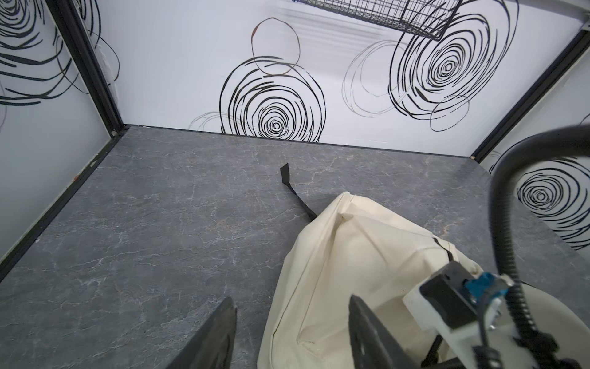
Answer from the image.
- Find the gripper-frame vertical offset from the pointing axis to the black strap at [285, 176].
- It's 12.0 centimeters down in the gripper's frame.
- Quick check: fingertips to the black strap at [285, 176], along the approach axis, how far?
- That'd be 40.2 centimeters.
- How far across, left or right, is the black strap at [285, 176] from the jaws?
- Maybe 1.7 centimeters to the left.
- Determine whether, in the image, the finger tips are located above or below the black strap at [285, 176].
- In the image, the finger tips are below the black strap at [285, 176].
